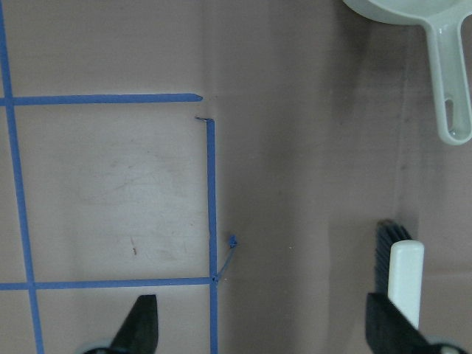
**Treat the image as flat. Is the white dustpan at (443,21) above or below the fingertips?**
above

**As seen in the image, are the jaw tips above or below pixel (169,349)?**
above

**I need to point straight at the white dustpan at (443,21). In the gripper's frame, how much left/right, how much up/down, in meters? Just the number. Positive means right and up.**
[0.200, 0.197]

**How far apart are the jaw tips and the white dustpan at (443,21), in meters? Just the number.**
0.356

